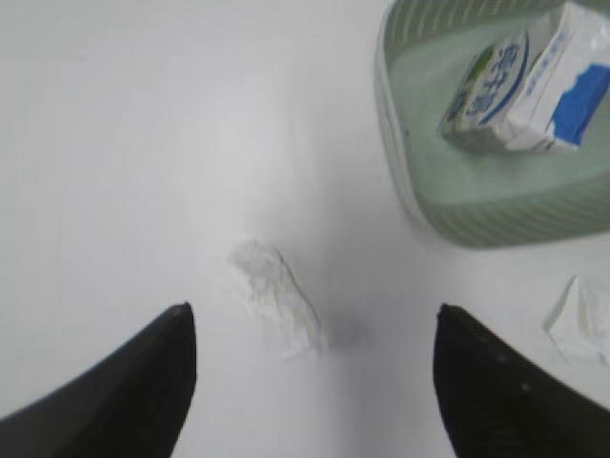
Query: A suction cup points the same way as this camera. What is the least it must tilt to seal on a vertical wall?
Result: 84°.
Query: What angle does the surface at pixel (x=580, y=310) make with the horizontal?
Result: 19°.
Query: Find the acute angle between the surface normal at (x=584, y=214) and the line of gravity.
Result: 79°.
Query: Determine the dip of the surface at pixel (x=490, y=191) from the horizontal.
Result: 4°.
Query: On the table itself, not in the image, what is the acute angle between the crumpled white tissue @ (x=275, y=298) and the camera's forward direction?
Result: 31°.
